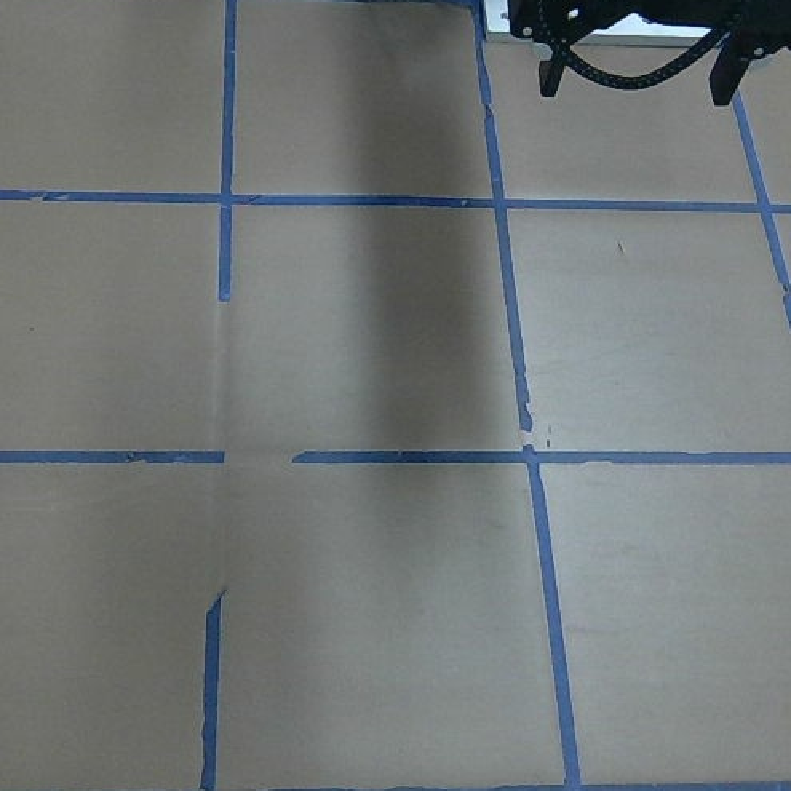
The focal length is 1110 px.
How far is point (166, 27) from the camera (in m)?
1.06
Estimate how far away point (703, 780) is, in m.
0.75
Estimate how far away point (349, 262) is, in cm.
94.3
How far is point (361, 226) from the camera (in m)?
0.96
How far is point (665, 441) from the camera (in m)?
0.87
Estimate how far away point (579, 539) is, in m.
0.83
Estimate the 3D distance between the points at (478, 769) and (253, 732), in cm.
15.4
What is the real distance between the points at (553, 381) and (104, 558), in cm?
37.7
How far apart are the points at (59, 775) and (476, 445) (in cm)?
38.1
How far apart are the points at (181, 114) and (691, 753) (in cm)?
66.0
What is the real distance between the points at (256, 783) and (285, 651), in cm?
8.7
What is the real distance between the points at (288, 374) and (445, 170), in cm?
24.6
